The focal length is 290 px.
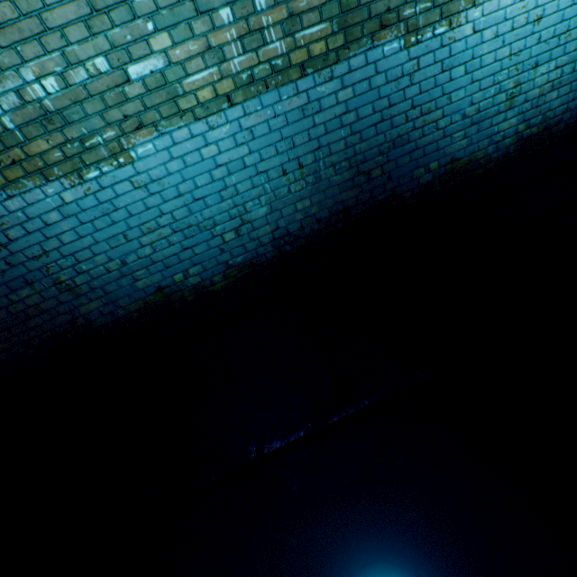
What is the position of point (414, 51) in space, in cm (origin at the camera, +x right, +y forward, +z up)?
(107, 246, 202)

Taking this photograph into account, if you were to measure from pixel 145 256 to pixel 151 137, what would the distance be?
1026 millimetres

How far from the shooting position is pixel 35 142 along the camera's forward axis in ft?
6.91

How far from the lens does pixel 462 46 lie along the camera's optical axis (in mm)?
2545

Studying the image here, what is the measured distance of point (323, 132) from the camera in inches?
102

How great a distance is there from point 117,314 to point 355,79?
3.10 metres

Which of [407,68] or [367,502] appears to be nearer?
[367,502]

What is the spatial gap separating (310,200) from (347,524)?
101 inches

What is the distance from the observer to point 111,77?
2.04 metres

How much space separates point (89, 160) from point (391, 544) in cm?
332

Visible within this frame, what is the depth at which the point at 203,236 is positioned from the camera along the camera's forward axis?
2.76 metres

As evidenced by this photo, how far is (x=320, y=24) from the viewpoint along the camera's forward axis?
2.20m

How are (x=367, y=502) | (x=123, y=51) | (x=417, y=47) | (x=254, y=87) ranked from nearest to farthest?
(x=367, y=502) < (x=123, y=51) < (x=254, y=87) < (x=417, y=47)

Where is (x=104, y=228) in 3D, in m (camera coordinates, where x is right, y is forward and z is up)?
(-1.60, 2.51, 0.52)

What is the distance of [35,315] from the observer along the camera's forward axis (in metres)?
2.71

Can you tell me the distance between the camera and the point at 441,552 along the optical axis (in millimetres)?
1565

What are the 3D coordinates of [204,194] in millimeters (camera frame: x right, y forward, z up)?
(-756, 2586, 844)

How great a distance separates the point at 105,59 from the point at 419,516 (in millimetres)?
3571

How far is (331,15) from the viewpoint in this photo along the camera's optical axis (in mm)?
2189

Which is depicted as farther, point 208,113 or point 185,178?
point 185,178

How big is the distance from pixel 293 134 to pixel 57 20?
1.70 metres

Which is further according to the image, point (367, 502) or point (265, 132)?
point (265, 132)

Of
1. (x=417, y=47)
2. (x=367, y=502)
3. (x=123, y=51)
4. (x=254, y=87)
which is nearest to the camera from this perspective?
(x=367, y=502)
